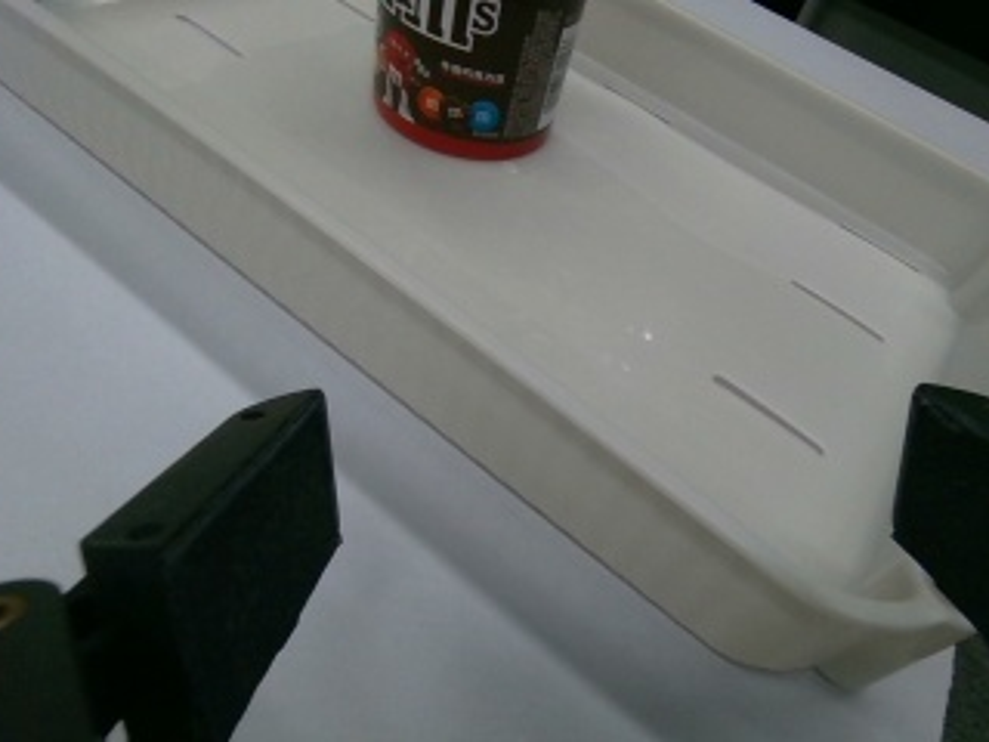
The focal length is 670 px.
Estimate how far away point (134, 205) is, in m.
0.182
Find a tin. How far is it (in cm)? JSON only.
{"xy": [477, 72], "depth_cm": 20.6}
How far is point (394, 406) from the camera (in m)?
0.162
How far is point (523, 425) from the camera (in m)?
0.134
